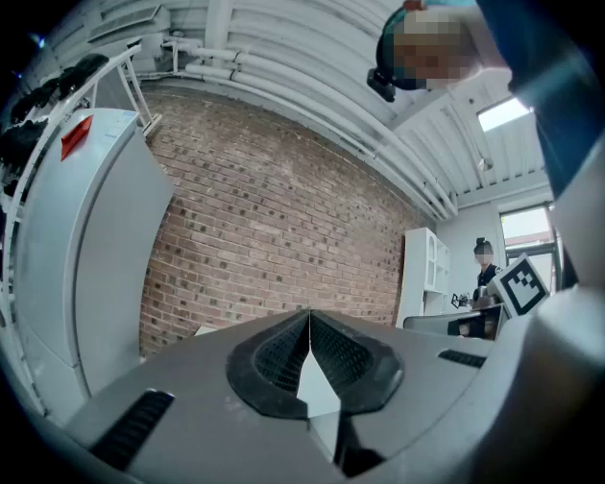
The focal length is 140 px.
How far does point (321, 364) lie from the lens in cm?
8.7

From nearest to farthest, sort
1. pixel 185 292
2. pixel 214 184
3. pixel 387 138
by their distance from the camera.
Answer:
pixel 185 292 < pixel 214 184 < pixel 387 138

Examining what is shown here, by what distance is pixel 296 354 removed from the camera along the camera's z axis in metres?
0.086

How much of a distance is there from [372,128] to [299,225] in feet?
3.979

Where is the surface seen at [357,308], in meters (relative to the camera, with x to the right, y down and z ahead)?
(0.471, 0.576, 1.133)

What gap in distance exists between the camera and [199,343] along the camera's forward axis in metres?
0.056

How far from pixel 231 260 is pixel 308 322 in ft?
2.749

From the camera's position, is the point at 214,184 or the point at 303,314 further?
the point at 214,184

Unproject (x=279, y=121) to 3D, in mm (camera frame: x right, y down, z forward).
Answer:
(-208, -1084, 1070)

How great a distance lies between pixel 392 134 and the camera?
1.003 metres

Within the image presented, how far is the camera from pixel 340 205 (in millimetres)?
1188

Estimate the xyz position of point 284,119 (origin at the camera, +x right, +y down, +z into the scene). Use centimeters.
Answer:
(-16.9, -112.9, 109.3)

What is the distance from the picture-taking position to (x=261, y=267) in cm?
88.3

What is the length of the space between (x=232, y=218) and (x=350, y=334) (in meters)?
0.925

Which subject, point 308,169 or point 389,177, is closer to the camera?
point 308,169

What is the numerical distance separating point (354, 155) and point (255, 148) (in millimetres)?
1040

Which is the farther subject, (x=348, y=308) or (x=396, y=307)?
(x=396, y=307)

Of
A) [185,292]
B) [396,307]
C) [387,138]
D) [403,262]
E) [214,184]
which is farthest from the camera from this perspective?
[403,262]

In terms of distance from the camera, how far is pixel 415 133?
1.124 metres

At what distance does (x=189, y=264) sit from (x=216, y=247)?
0.626 feet

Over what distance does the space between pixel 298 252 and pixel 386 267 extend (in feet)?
3.174

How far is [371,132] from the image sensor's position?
1.144 meters

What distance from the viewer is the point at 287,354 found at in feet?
0.253
